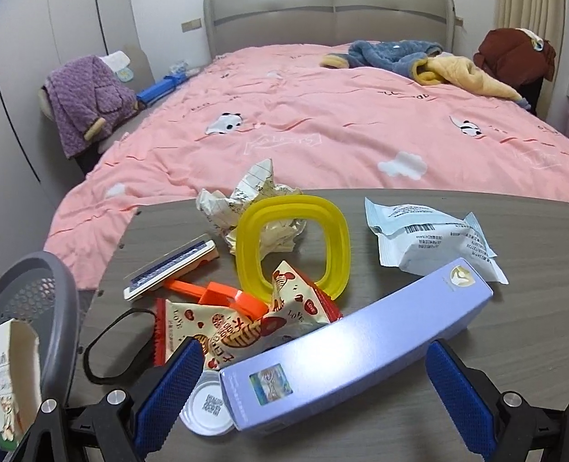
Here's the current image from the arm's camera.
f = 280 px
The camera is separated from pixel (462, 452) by 95 mm.
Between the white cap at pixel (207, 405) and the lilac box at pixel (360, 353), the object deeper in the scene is the white cap.
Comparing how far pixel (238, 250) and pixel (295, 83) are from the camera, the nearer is pixel (238, 250).
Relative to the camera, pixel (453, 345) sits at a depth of 145 mm.
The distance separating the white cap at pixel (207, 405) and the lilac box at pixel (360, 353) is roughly 101 mm.
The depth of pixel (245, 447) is 122 mm.
